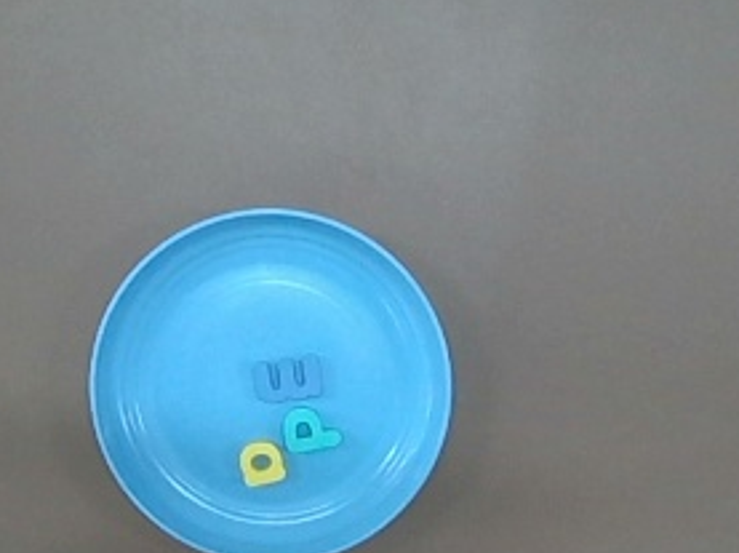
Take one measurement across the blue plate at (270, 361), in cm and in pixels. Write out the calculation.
True span ≈ 19.8 cm
Opposite edges: (92, 386), (452, 386)
Span in the image = 452 - 92 = 360 px
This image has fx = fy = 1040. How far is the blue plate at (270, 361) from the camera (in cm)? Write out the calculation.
Distance = focal length × true span / span in the image = 1040 × 19.8 / 360 = 57.2 cm
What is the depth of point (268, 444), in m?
0.591
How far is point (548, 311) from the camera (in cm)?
58.9
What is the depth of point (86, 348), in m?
0.588
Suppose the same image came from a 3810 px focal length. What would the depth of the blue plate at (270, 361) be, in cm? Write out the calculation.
Distance = focal length × true span / span in the image = 3810 × 19.8 / 360 = 209.6 cm
